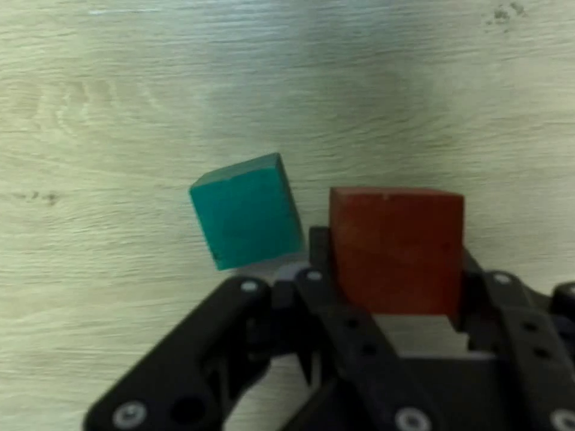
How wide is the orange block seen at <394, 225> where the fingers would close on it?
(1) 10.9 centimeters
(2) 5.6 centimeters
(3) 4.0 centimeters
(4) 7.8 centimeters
(3) 4.0 centimeters
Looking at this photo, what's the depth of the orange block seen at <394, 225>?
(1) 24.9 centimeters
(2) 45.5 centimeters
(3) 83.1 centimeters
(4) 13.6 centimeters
(4) 13.6 centimeters
